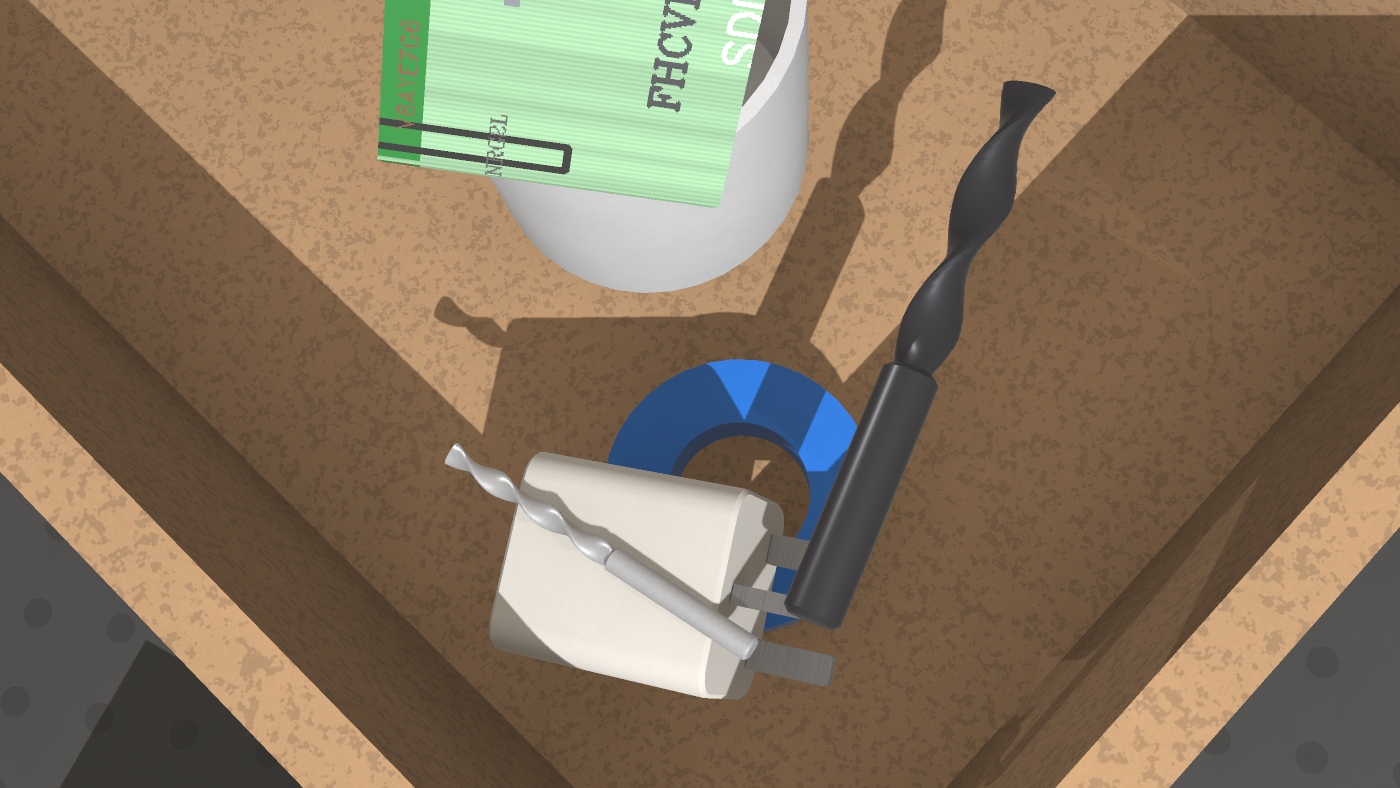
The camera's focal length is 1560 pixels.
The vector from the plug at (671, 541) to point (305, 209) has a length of 144 millimetres.
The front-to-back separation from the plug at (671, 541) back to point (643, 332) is 70 millimetres.
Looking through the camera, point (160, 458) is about 299 millimetres away.
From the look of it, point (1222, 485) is 352 millimetres from the camera.
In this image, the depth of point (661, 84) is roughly 194 millimetres.
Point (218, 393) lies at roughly 380 millimetres from the camera.
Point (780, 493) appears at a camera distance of 365 millimetres.
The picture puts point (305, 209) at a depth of 387 millimetres.
